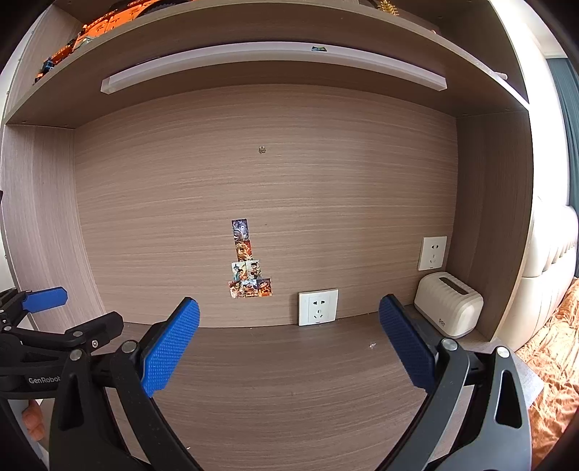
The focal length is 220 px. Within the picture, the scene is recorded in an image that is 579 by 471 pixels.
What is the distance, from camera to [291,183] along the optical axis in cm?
38.9

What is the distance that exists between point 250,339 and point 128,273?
1.015 ft

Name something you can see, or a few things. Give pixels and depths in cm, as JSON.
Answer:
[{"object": "white ribbed box", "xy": [449, 304], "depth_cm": 36.3}, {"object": "small white crumb", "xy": [372, 345], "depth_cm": 39.0}, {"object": "light bar", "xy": [271, 58], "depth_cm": 20.0}]

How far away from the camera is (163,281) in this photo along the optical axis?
413mm

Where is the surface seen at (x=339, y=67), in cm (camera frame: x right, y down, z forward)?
(7.4, -24.8, 24.9)

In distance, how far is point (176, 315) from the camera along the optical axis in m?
0.088

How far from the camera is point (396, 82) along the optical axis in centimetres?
27.3

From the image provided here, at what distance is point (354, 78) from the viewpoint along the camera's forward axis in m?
0.286

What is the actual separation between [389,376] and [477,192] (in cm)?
43.5

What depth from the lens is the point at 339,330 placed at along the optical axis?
447 mm

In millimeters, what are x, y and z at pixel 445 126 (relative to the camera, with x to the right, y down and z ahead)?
(373, -265, 384)

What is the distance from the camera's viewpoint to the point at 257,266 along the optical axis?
427mm

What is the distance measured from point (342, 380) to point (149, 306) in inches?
17.18

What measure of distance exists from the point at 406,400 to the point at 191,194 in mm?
514

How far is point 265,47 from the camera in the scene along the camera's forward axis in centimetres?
18.3

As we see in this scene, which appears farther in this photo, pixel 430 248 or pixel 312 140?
pixel 430 248

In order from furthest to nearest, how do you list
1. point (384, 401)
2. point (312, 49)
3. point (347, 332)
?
point (347, 332) > point (384, 401) > point (312, 49)

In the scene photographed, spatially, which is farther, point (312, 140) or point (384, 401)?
point (312, 140)
